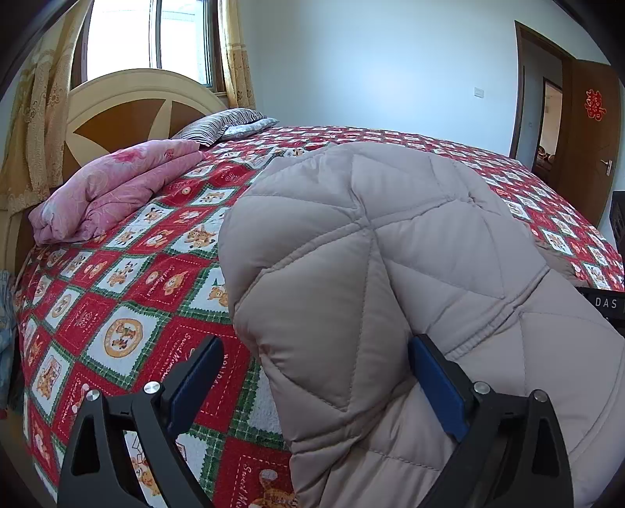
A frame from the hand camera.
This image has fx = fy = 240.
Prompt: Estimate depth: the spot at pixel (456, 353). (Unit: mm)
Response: Its depth is about 92 mm.

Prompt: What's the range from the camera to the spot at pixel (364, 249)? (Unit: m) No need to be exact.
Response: Estimated at 0.10 m.

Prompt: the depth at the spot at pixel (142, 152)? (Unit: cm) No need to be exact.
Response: I'd estimate 47 cm.

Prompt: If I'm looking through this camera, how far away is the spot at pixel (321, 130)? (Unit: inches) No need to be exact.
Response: The spot at pixel (321, 130) sits about 44 in away.

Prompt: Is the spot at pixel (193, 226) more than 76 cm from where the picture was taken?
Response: no

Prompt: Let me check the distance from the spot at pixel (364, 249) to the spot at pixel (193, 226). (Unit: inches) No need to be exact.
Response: Approximately 13 in.

